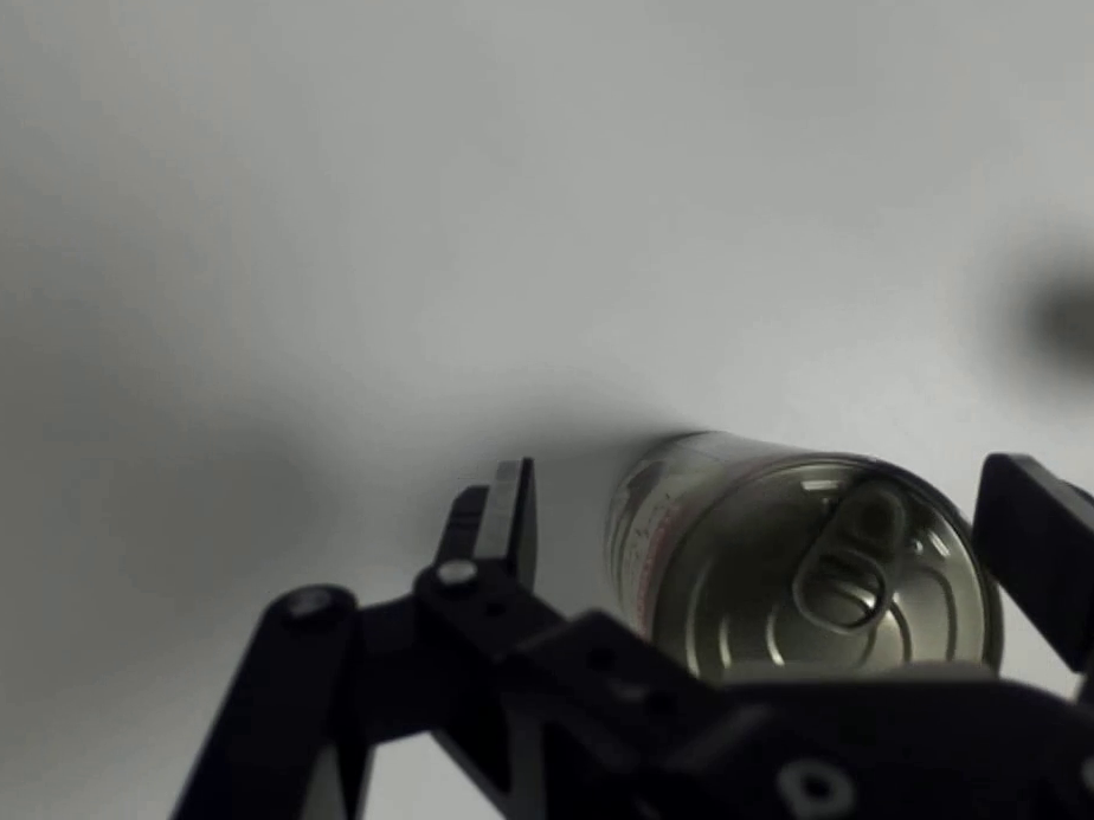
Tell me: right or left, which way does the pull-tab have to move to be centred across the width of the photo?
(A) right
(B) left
B
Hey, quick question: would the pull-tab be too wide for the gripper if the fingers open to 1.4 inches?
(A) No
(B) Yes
A
